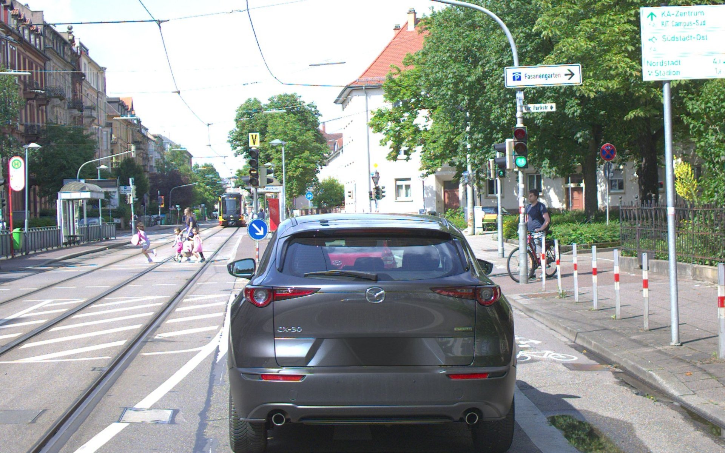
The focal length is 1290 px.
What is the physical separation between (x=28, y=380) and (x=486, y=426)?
547cm

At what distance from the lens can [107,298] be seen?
75.6ft

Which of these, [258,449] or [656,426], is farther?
[656,426]

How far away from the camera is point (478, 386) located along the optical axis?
24.5ft

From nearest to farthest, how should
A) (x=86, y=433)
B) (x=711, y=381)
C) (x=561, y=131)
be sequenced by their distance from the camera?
(x=86, y=433)
(x=711, y=381)
(x=561, y=131)

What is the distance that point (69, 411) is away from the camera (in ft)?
32.8

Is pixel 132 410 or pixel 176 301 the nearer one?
pixel 132 410

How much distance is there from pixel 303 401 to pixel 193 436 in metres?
1.83

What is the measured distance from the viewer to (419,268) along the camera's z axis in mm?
8160

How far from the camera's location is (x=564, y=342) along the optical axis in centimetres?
1542

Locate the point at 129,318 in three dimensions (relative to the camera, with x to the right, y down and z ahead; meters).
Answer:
(-3.30, 1.37, 18.54)

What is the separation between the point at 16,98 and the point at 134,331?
5521cm

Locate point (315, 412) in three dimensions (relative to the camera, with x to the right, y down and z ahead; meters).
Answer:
(-0.25, 1.08, 7.34)

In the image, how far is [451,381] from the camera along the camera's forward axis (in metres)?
7.42

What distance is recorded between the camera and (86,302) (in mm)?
22398

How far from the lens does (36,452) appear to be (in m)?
8.21

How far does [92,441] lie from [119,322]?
9.62m

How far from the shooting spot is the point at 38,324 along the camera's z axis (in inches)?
702

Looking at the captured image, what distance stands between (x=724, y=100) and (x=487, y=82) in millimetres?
24823

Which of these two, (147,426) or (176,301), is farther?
(176,301)

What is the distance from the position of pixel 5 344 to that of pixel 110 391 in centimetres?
477

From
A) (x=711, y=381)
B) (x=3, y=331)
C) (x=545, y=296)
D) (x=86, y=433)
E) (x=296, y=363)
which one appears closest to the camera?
(x=296, y=363)

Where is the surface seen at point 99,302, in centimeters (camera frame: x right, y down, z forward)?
(-440, 136, 2184)
